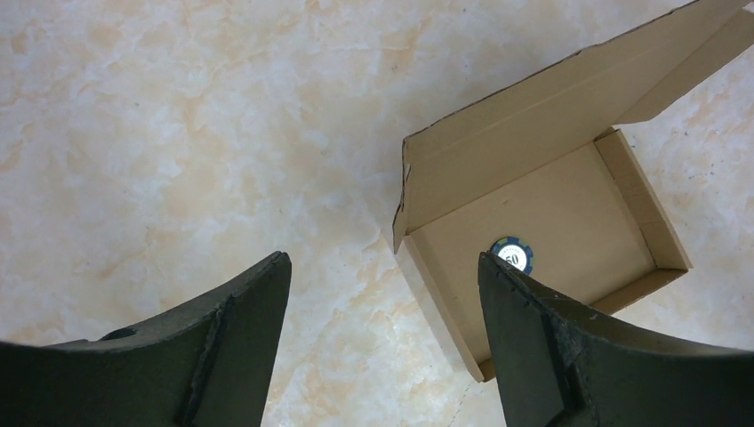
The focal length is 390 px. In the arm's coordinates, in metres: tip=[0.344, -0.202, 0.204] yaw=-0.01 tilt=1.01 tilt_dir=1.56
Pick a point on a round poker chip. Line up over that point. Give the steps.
Round poker chip: pixel (511, 248)
Spot straight below the gripper: (383, 266)
Gap right in the picture ≈ 0.112 m
Gap up in the picture ≈ 0.015 m
Picture right, in the arm's axes = (cos(yaw), sin(yaw)) = (cos(-0.01), sin(-0.01)) = (1.000, -0.010)
Picture up, in the arm's axes = (-sin(yaw), cos(yaw)) = (0.010, 1.000)
Move = gap right × picture right + gap up × picture up = 0.112 × (1.000, -0.010) + 0.015 × (0.010, 1.000) = (0.112, 0.014) m
New position = tip + move = (0.344, -0.202) + (0.112, 0.014) = (0.456, -0.188) m
Length of the move = √(0.112² + 0.014²) = 0.113 m
Already lined up (within 0.02 m)? 0.113 ≥ 0.02, so no
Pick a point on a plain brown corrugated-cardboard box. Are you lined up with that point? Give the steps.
Plain brown corrugated-cardboard box: pixel (530, 180)
Spot straight below the gripper: (383, 266)
Gap right in the picture ≈ 0.132 m
Gap up in the picture ≈ 0.076 m
Picture right, in the arm's axes = (cos(yaw), sin(yaw)) = (cos(-0.01), sin(-0.01)) = (1.000, -0.010)
Picture up, in the arm's axes = (-sin(yaw), cos(yaw)) = (0.010, 1.000)
Move = gap right × picture right + gap up × picture up = 0.132 × (1.000, -0.010) + 0.076 × (0.010, 1.000) = (0.133, 0.075) m
New position = tip + move = (0.344, -0.202) + (0.133, 0.075) = (0.477, -0.127) m
Length of the move = √(0.133² + 0.075²) = 0.153 m
Lined up (within 0.02 m)? 0.153 ≥ 0.02, so no
